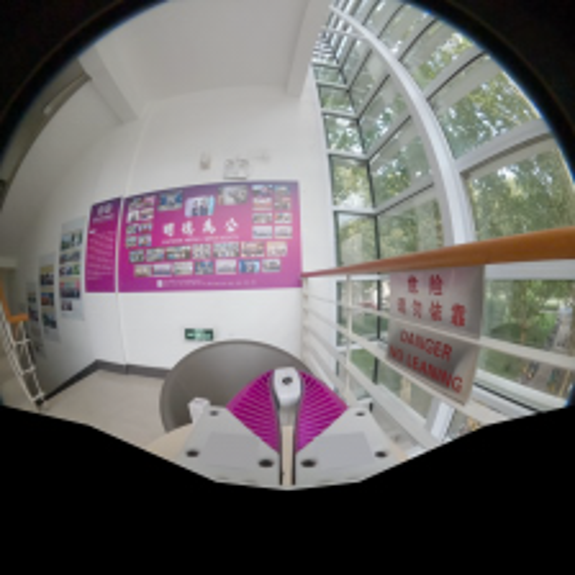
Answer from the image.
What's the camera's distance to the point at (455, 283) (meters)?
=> Around 0.404 m
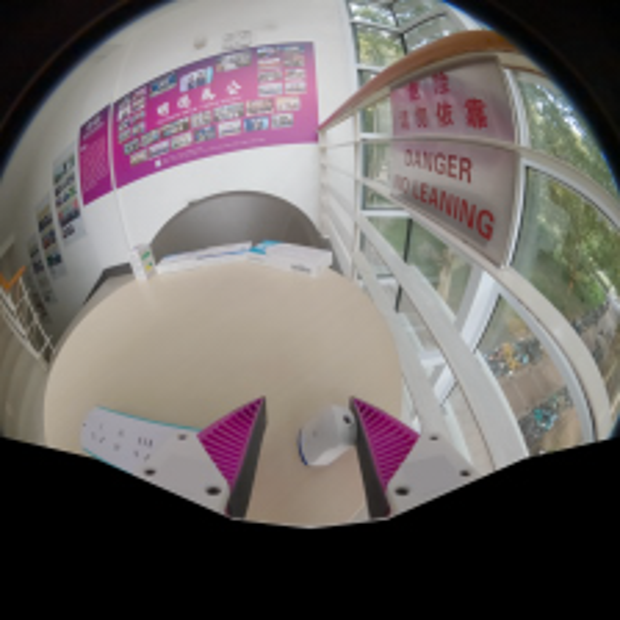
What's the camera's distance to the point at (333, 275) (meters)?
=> Around 0.410 m
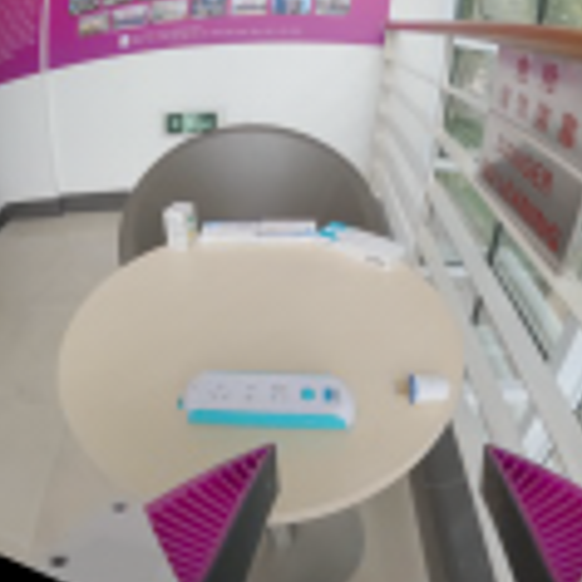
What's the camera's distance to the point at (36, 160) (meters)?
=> Around 2.624 m
